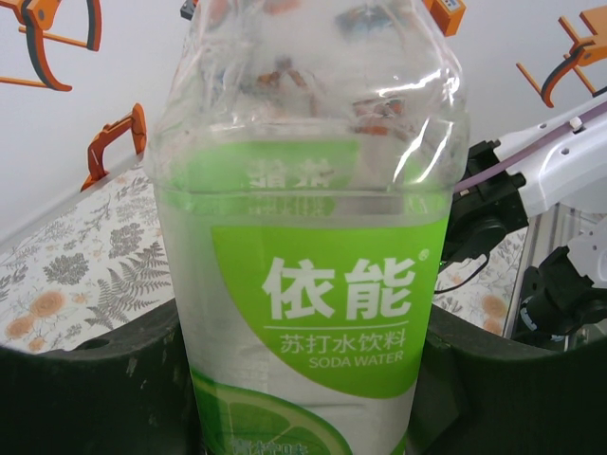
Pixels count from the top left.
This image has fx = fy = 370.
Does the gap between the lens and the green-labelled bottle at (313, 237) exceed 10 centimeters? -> no
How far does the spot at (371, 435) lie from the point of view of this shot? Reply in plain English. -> 8.2 centimeters.
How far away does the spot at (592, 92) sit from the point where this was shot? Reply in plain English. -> It's 61.3 centimeters away.
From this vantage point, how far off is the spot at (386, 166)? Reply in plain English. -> Its depth is about 6.0 centimeters.
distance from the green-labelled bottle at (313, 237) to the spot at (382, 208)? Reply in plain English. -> Close to 1.2 centimeters.
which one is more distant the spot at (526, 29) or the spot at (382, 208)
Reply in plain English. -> That's the spot at (526, 29).
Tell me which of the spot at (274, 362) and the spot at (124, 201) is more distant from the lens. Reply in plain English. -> It would be the spot at (124, 201).
